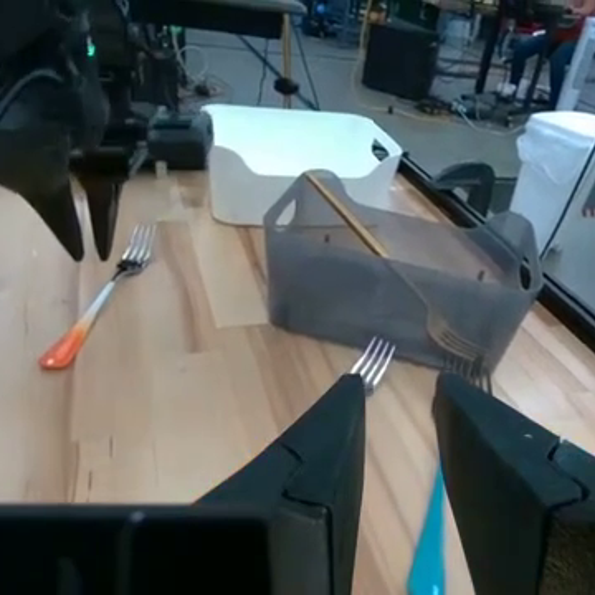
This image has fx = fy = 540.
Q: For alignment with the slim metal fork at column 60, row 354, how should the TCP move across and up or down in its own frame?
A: left by 20.2 centimeters; down by 9.7 centimeters
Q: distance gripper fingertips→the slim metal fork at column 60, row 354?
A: 30.9 centimeters
